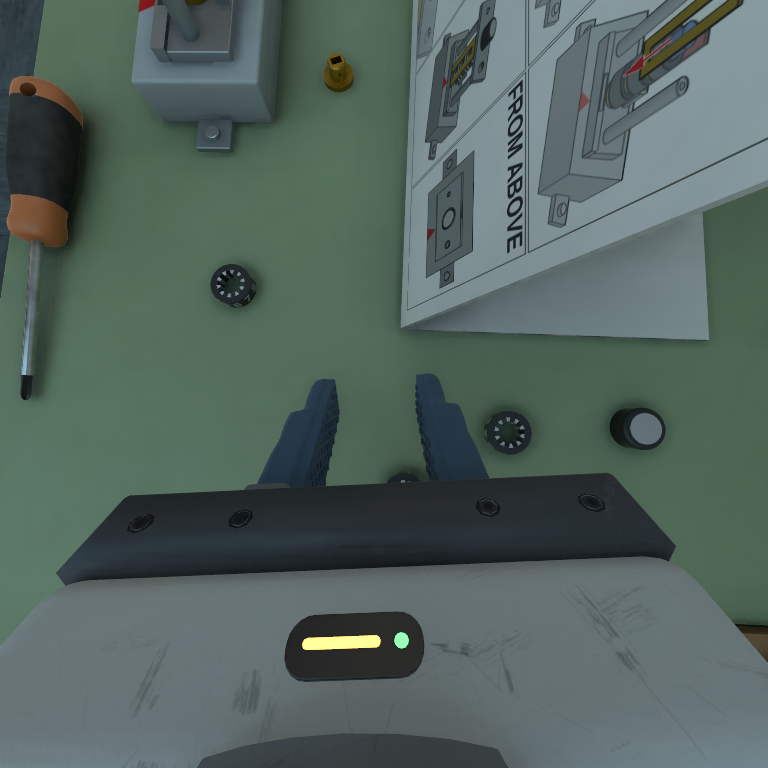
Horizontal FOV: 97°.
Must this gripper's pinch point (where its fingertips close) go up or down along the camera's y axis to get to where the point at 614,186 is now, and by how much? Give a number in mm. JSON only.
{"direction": "up", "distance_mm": 67}

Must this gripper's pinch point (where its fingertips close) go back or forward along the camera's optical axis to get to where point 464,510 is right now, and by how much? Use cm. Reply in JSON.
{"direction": "back", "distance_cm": 9.6}

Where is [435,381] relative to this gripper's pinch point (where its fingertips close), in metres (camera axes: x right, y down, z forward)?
(0.026, -0.006, -0.014)

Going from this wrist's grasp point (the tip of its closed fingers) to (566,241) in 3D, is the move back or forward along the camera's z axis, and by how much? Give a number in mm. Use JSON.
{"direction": "back", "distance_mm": 46}

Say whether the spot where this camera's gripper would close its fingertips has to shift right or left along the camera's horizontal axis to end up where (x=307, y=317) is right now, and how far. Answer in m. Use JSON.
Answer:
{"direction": "left", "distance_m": 0.047}

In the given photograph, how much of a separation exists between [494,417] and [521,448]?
0.024 meters

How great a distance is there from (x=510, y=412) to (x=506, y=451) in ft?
0.077

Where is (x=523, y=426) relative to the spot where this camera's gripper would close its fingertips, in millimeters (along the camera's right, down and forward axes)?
(87, 20, 39)

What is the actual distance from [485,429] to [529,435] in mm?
25

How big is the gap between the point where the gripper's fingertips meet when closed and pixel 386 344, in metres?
0.063

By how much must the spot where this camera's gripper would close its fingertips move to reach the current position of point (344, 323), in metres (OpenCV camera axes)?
(-0.022, -0.045, 0.057)

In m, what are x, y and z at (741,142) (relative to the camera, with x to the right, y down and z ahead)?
(0.085, -0.057, 0.080)

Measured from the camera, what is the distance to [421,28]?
0.223 meters

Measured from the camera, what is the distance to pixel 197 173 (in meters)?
0.234

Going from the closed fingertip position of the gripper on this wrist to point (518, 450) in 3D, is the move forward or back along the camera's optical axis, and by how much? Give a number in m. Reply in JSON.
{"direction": "forward", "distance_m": 0.037}

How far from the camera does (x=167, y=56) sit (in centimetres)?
20.6

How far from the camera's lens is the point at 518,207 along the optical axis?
5.43 inches

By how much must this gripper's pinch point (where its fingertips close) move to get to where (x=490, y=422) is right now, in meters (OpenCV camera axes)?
(0.068, 0.018, 0.040)

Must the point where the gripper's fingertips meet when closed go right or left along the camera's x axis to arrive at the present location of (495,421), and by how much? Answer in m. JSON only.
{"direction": "right", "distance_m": 0.071}

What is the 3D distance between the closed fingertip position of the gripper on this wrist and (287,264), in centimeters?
12.2
